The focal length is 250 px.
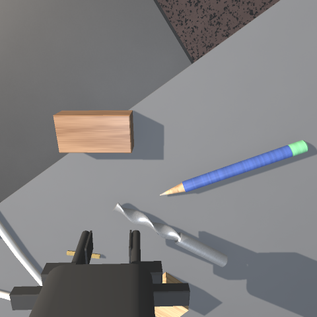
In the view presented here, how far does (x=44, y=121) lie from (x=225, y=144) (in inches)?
5.23

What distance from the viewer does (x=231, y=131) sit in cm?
17.6

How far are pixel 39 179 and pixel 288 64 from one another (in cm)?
19.5

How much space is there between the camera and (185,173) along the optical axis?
18.9cm

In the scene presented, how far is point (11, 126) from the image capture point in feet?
0.591

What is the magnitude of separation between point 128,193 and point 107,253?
6.6 cm

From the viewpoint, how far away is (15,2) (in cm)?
15.0

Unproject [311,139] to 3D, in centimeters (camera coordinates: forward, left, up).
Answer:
(17.7, -10.6, 1.3)

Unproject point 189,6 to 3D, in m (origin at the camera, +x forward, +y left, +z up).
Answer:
(0.792, -0.099, 0.484)

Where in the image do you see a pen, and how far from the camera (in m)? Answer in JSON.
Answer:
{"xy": [240, 167], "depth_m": 0.178}

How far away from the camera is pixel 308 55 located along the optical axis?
157 millimetres

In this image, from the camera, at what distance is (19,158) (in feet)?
0.624

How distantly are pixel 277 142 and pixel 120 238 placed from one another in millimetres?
147

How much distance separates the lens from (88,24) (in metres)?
0.154

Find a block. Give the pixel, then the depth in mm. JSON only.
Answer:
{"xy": [94, 131], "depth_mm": 161}

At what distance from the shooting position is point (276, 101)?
0.551ft
